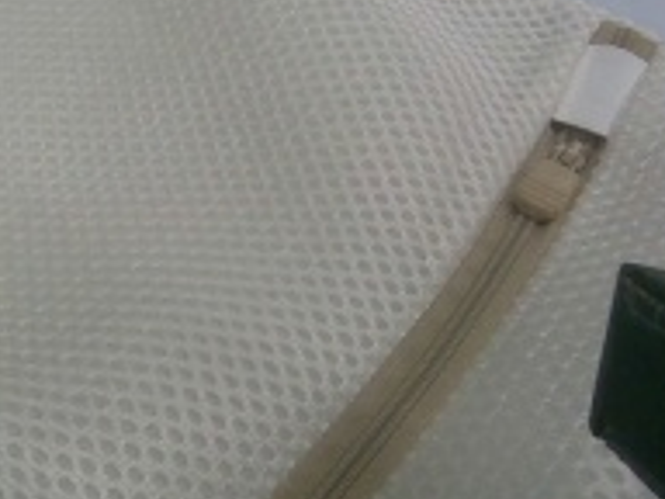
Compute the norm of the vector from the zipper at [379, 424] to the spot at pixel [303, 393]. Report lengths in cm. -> 1.5 cm
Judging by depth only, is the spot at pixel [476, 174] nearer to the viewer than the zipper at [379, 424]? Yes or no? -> no
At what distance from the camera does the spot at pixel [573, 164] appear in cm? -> 17.8 cm
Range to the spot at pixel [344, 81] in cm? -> 17.8 cm
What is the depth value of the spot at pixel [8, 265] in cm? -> 14.3 cm
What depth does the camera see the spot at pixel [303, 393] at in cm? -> 14.1 cm
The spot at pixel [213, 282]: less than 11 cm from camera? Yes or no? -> no
